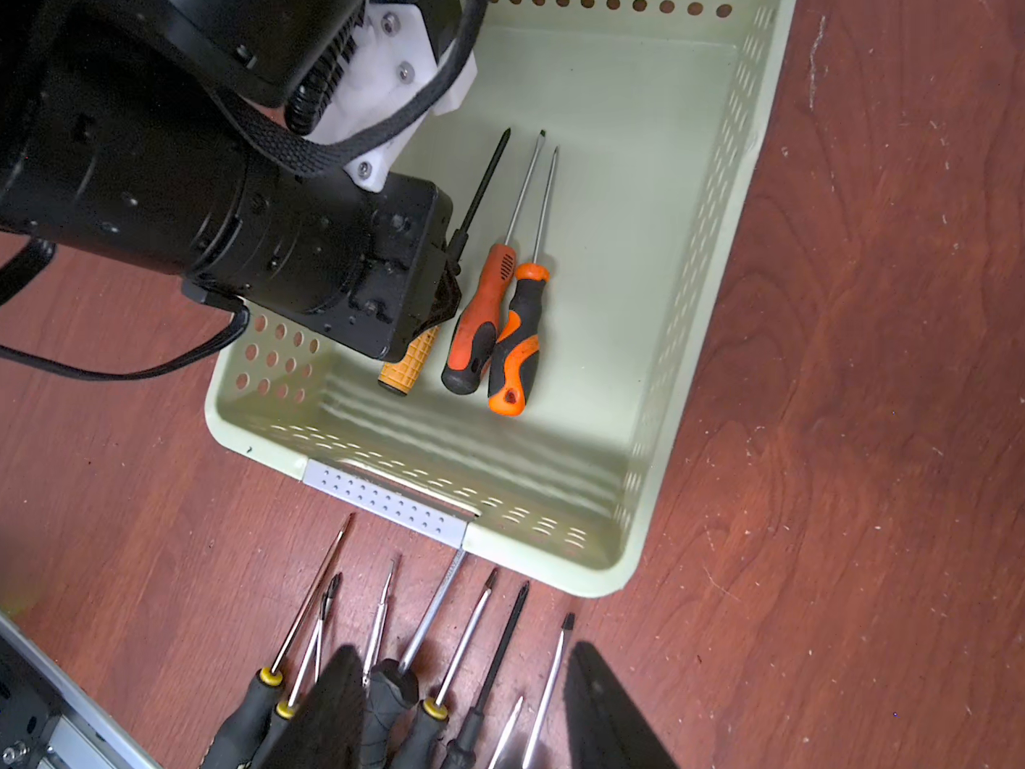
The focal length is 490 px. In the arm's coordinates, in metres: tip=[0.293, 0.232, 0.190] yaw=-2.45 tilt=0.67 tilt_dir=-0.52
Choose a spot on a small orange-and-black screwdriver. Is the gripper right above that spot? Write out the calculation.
Small orange-and-black screwdriver: at (518, 344)
Spot straight below the gripper: (530, 572)
Error right in the image ≈ -0.012 m
Error up in the image ≈ 0.100 m
Image right, in the arm's axes = (cos(yaw), sin(yaw)) = (cos(-2.45), sin(-2.45)) = (-0.770, -0.638)
Image up, in the arm's axes = (-sin(yaw), cos(yaw)) = (0.638, -0.770)
Move = error right × image right + error up × image up = -0.012 × (-0.770, -0.638) + 0.100 × (0.638, -0.770) = (0.073, -0.069) m
Goal = tip + move = (0.293, 0.232) + (0.073, -0.069) = (0.366, 0.163) m
Distance to move = √(0.073² + (-0.069)²) = 0.100 m
Lined up (within 0.02 m)? 0.100 ≥ 0.02, so no
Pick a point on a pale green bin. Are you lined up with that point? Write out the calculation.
Pale green bin: at (648, 88)
Spot straight below the gripper: (530, 572)
Error right in the image ≈ 0.065 m
Error up in the image ≈ 0.246 m
Image right, in the arm's axes = (cos(yaw), sin(yaw)) = (cos(-2.45), sin(-2.45)) = (-0.770, -0.638)
Image up, in the arm's axes = (-sin(yaw), cos(yaw)) = (0.638, -0.770)
Move = error right × image right + error up × image up = 0.065 × (-0.770, -0.638) + 0.246 × (0.638, -0.770) = (0.107, -0.231) m
Goal = tip + move = (0.293, 0.232) + (0.107, -0.231) = (0.400, 0.001) m
Distance to move = √(0.107² + (-0.231)²) = 0.255 m
Lined up (within 0.02 m)? 0.255 ≥ 0.02, so no
